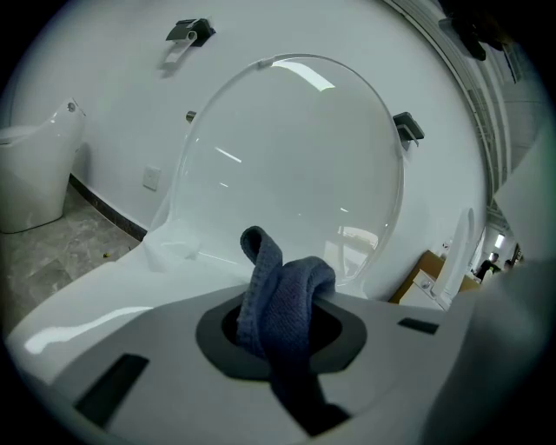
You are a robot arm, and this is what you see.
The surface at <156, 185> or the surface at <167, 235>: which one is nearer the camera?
The surface at <167, 235> sits closer.
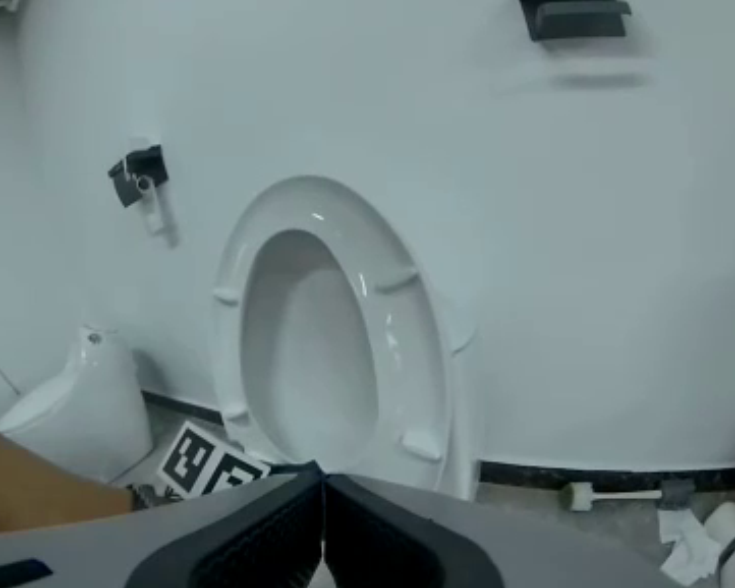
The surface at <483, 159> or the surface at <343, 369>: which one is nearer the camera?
The surface at <343, 369> sits closer.
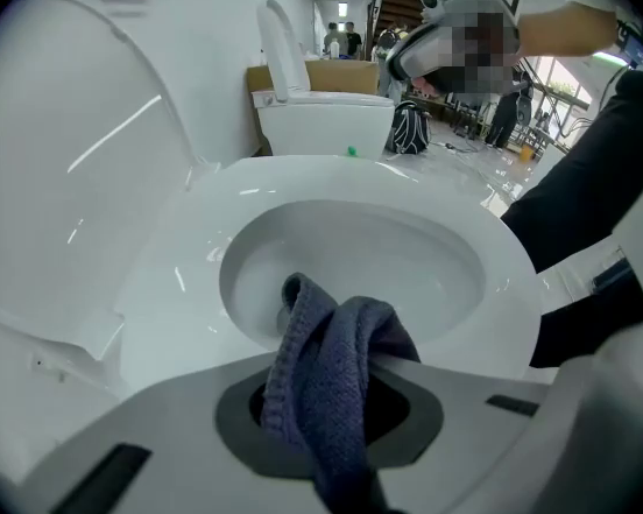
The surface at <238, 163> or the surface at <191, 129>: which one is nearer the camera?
The surface at <238, 163> sits closer.
